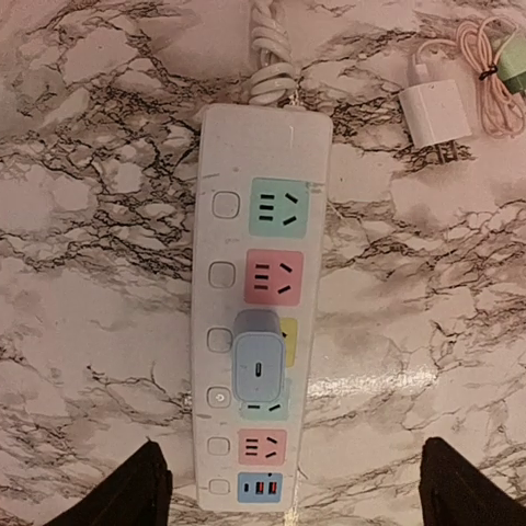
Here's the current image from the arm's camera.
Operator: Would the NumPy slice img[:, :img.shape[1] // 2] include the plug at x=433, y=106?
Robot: no
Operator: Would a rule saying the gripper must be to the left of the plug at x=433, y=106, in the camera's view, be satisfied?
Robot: yes
